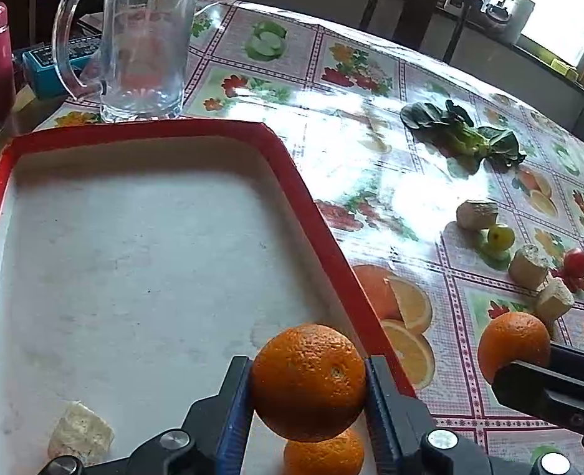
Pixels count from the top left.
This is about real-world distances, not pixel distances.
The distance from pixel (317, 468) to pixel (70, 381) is 12 cm.
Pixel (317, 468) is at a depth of 13 cm.
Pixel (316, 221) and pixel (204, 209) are 8 cm apart.
